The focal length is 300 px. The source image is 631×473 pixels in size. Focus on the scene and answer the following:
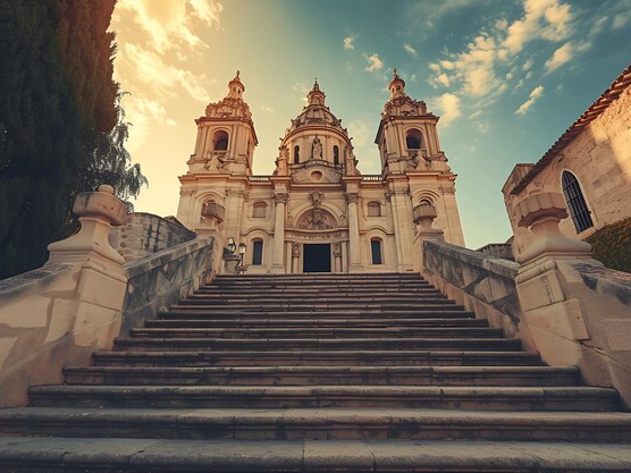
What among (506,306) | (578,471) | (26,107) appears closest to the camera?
(578,471)

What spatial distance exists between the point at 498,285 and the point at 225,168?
81.9 feet

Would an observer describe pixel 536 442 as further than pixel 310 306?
No

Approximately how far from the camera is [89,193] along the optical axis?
4.27 meters

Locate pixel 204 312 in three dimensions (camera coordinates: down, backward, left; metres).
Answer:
(1.42, -5.65, 2.06)

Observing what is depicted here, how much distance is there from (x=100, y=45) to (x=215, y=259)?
6424 mm

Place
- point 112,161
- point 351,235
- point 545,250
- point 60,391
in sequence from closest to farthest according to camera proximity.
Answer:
point 60,391
point 545,250
point 112,161
point 351,235

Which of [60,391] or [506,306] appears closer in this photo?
[60,391]

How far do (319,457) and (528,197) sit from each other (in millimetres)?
3940

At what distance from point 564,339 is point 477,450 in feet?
7.51

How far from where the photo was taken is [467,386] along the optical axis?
3.36 metres

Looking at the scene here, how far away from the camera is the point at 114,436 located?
8.26 feet

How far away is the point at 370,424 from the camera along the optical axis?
250cm

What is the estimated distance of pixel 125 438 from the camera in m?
2.46

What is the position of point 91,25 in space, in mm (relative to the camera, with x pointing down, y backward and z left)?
(-5406, -7731, 5742)

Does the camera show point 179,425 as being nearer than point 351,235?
Yes

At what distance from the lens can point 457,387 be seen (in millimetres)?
3182

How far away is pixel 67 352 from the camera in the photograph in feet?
11.9

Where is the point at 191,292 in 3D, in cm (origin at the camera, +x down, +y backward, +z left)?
(128, -696, 286)

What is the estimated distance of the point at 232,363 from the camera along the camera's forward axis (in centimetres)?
389

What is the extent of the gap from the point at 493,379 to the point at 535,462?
1.62 m

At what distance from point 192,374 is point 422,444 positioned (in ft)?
8.26

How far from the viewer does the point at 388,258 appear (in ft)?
76.0
